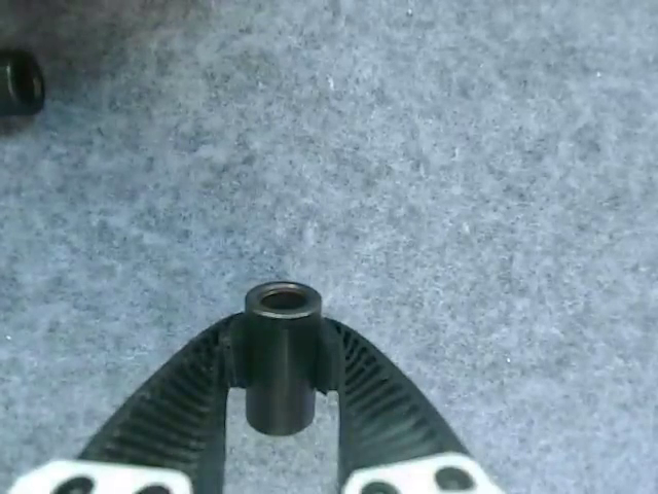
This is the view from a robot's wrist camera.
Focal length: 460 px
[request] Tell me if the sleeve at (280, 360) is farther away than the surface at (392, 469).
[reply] yes
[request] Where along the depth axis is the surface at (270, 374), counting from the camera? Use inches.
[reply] 4.4 inches
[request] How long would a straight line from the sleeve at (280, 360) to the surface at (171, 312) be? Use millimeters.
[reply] 54 millimeters
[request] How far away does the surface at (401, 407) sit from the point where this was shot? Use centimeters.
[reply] 9.3 centimeters
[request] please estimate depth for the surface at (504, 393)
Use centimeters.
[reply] 15.2 centimeters
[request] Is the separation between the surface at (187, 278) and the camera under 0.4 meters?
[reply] yes
